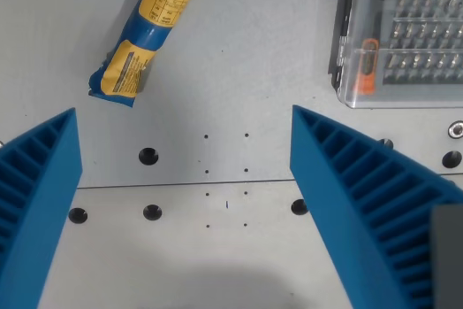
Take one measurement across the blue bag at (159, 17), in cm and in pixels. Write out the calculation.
Actual size ≈ 3.1 cm
Edges: (137, 5), (174, 25)
Size in pixels = sqrt((174 - 137)^2 + (25 - 5)^2) = 42 px
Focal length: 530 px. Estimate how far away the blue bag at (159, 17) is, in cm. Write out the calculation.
Distance from the camera = focal length * actual size / size in pixels = 530 * 3.1 / 42 = 39.1 cm
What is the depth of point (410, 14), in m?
0.418
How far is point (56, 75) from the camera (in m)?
0.449
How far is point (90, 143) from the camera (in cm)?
47.8
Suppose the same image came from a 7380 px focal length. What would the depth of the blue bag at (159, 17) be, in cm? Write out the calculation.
Distance from the camera = focal length * actual size / size in pixels = 7380 * 3.1 / 42 = 544.7 cm
